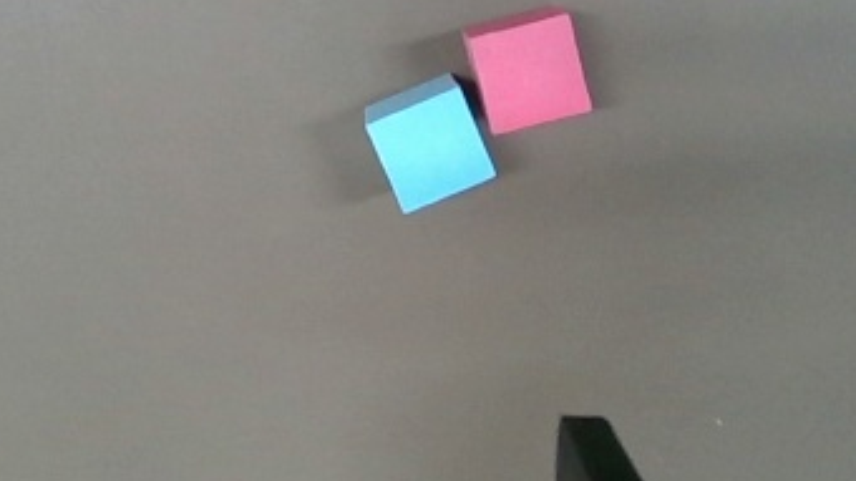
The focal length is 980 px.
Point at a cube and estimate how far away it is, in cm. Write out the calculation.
Pixel: (426, 137)
Endpoints: (407, 92), (449, 194)
Size in pixels = √((449 − 407)² + (194 − 92)²) = 110 px
Real size ≈ 6.6 cm
Depth = focal length × real size / size in pixels = 980 × 6.6 / 110 = 58.8 cm
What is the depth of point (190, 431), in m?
0.68
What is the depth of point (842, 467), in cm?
67.2
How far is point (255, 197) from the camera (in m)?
0.65
